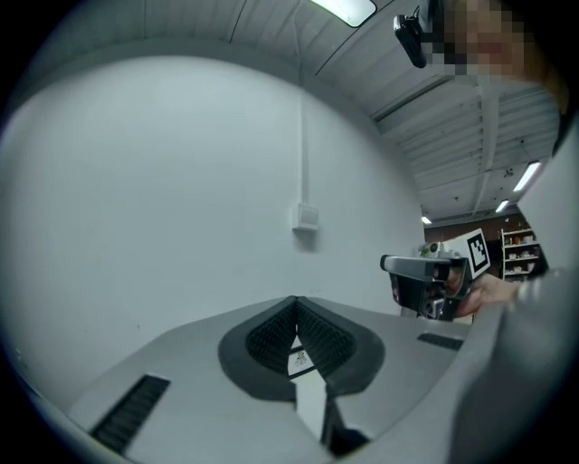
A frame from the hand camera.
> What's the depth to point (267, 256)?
42.1 cm
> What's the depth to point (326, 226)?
55.1 cm
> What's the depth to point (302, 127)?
56.6 cm
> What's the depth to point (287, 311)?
9.4 cm
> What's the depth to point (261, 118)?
46.7 cm
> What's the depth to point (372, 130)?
100.8 cm
